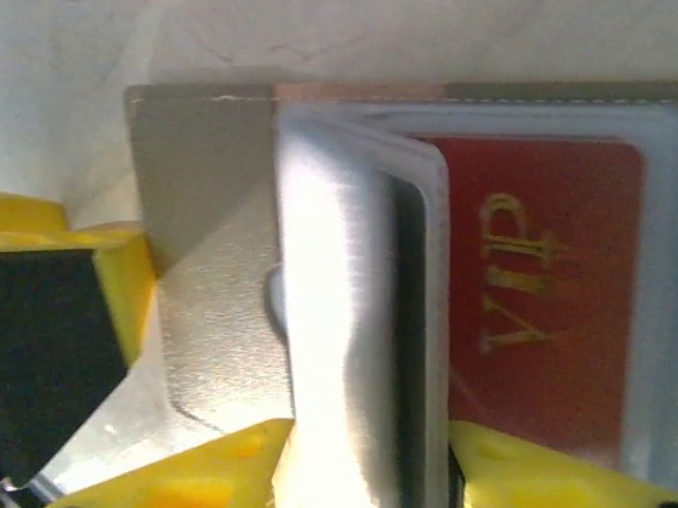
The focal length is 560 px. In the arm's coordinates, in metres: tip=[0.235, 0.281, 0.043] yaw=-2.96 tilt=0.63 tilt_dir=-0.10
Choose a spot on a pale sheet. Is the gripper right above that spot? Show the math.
Pale sheet: at (344, 319)
Where the gripper would land: (380, 436)
Error right in the image ≈ -0.008 m
Error up in the image ≈ 0.020 m
Image right, in the arm's axes = (cos(yaw), sin(yaw)) = (cos(-2.96), sin(-2.96)) = (-0.984, -0.181)
Image up, in the arm's axes = (-sin(yaw), cos(yaw)) = (0.181, -0.984)
Move = error right · image right + error up · image up = -0.008 · (-0.984, -0.181) + 0.020 · (0.181, -0.984) = (0.011, -0.018) m
Goal = tip + move = (0.235, 0.281) + (0.011, -0.018) = (0.246, 0.263) m
Distance to move = √(0.011² + (-0.018)²) = 0.021 m
Lined up (within 0.02 m)? 0.021 ≥ 0.02, so no
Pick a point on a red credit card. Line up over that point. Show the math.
Red credit card: at (537, 292)
Where the gripper would land: (380, 436)
Error right in the image ≈ 0.017 m
Error up in the image ≈ 0.023 m
Image right, in the arm's axes = (cos(yaw), sin(yaw)) = (cos(-2.96), sin(-2.96)) = (-0.984, -0.181)
Image up, in the arm's axes = (-sin(yaw), cos(yaw)) = (0.181, -0.984)
Move = error right · image right + error up · image up = 0.017 · (-0.984, -0.181) + 0.023 · (0.181, -0.984) = (-0.013, -0.026) m
Goal = tip + move = (0.235, 0.281) + (-0.013, -0.026) = (0.222, 0.255) m
Distance to move = √((-0.013)² + (-0.026)²) = 0.029 m
Lined up already (within 0.02 m)? 0.029 ≥ 0.02, so no
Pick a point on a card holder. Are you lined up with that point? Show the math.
Card holder: at (199, 222)
Where the gripper would land: (380, 436)
Error right in the image ≈ -0.082 m
Error up in the image ≈ 0.019 m
Image right, in the arm's axes = (cos(yaw), sin(yaw)) = (cos(-2.96), sin(-2.96)) = (-0.984, -0.181)
Image up, in the arm's axes = (-sin(yaw), cos(yaw)) = (0.181, -0.984)
Move = error right · image right + error up · image up = -0.082 · (-0.984, -0.181) + 0.019 · (0.181, -0.984) = (0.084, -0.004) m
Goal = tip + move = (0.235, 0.281) + (0.084, -0.004) = (0.319, 0.277) m
Distance to move = √(0.084² + (-0.004)²) = 0.084 m
Lined up (within 0.02 m)? 0.084 ≥ 0.02, so no
